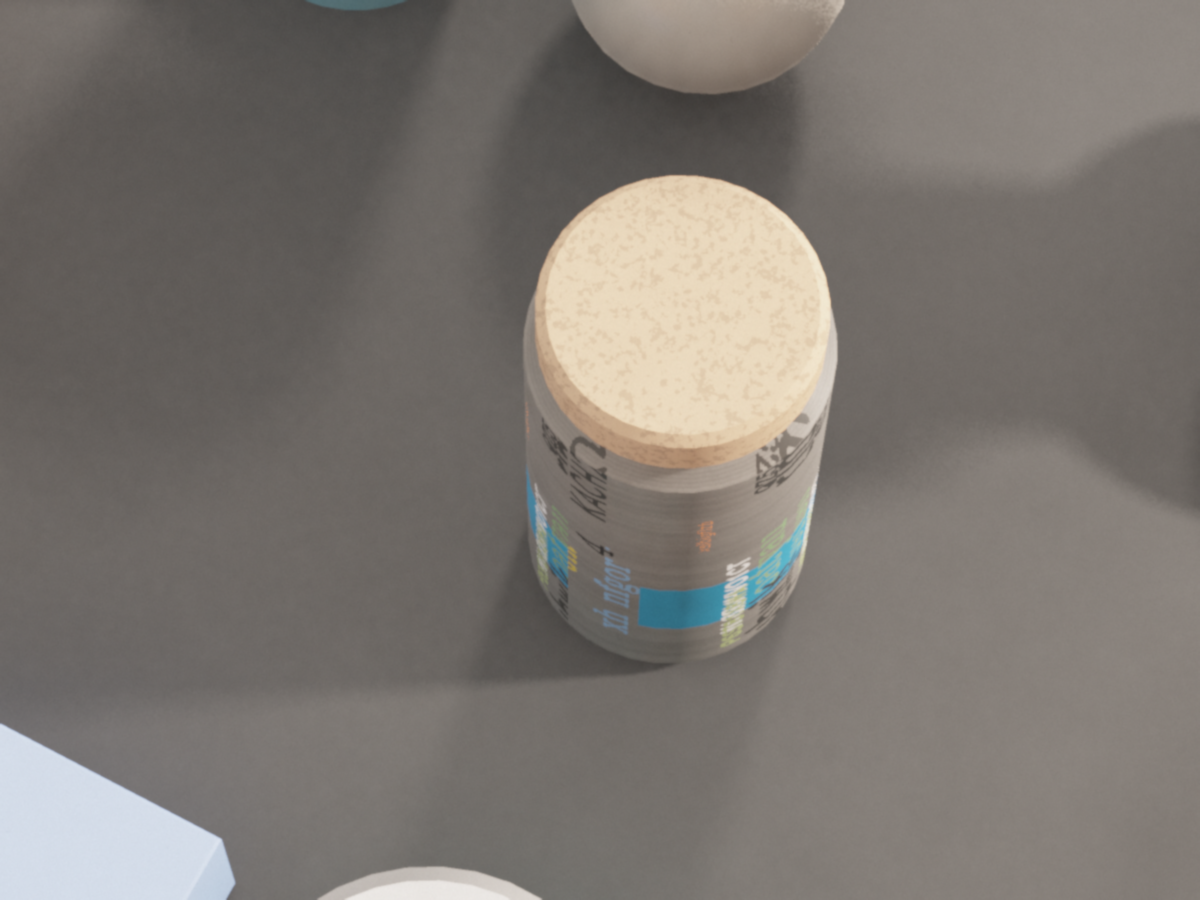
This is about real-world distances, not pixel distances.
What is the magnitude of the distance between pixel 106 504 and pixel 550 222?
0.398ft

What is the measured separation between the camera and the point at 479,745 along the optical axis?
868 mm

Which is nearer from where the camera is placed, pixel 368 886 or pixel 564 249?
pixel 564 249

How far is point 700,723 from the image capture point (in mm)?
870

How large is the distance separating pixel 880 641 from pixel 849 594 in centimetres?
1.3

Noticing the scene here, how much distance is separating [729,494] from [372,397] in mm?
148

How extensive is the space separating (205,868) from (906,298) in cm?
21.3

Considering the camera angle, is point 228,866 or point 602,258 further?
point 228,866

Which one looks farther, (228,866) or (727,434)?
(228,866)

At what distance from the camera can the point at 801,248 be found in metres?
0.764

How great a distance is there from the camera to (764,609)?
33.81 inches

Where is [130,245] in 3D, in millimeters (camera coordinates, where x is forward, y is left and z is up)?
(910, 108, 47)

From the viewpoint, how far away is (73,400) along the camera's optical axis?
0.896 metres

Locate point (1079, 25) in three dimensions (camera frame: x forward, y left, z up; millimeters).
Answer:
(932, -113, 100)

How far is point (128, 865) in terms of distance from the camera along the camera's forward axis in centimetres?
81.9

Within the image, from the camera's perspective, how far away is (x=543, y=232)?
2.991 ft

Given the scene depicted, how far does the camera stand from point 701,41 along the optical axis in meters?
0.878
